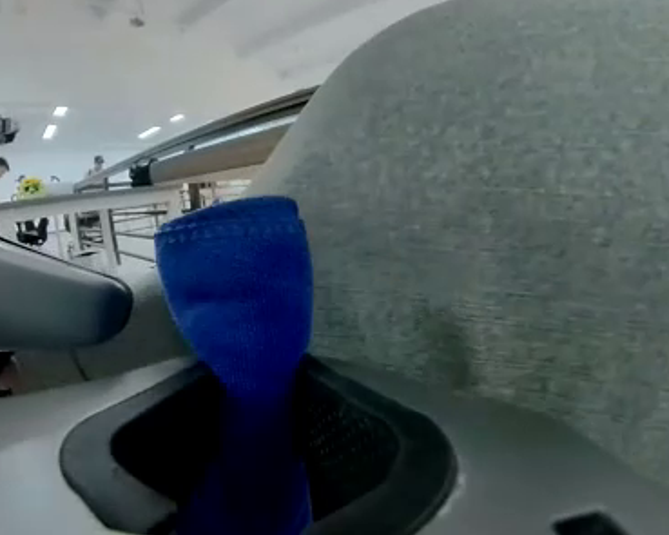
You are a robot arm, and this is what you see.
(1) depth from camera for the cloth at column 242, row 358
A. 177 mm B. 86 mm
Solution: B
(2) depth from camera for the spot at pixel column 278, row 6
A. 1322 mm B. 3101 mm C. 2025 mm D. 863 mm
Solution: B
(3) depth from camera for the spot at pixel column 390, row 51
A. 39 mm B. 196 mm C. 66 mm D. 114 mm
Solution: D
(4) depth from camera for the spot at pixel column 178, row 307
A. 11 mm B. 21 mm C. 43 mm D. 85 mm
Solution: D
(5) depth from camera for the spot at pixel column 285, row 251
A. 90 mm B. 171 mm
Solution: A
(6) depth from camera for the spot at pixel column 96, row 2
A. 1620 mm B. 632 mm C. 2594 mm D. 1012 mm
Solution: A
